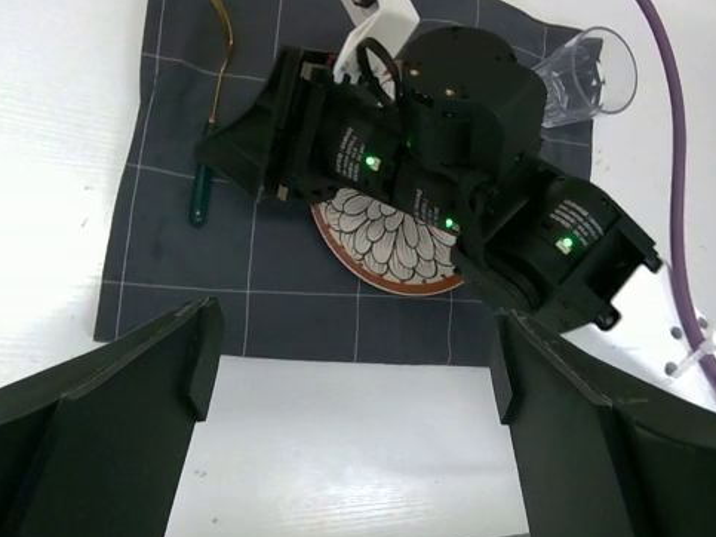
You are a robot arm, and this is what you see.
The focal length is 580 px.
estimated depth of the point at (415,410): 21 inches.
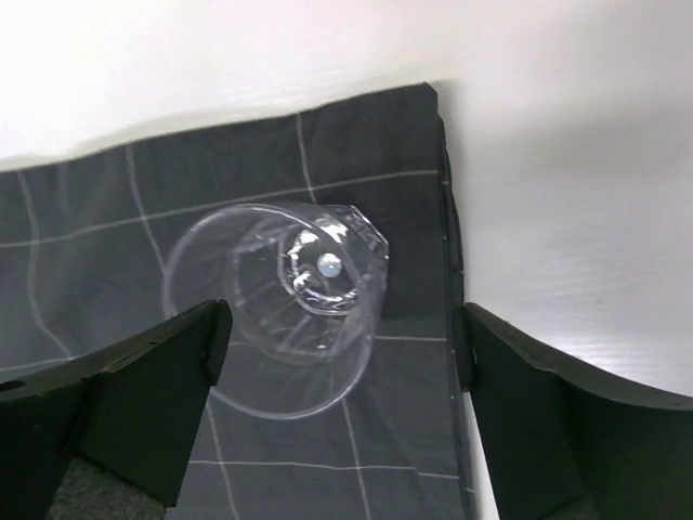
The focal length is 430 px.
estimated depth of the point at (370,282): 9 inches.
